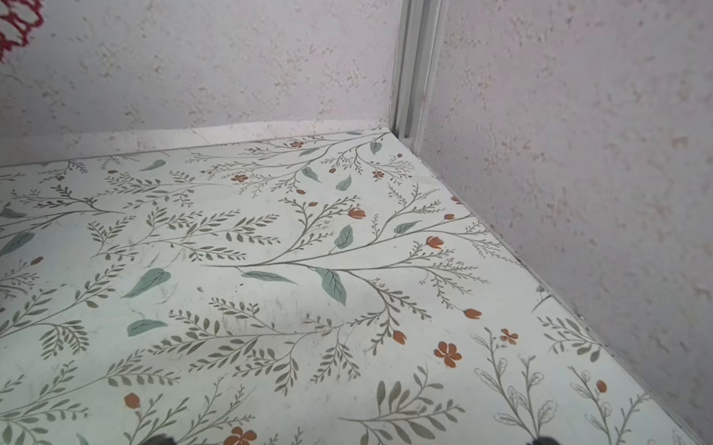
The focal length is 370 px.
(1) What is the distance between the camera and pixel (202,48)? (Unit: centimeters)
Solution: Estimated at 41.9 cm.
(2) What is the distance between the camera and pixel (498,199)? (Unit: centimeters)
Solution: Estimated at 39.9 cm.
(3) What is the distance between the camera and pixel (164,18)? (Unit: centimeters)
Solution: Estimated at 39.4 cm.
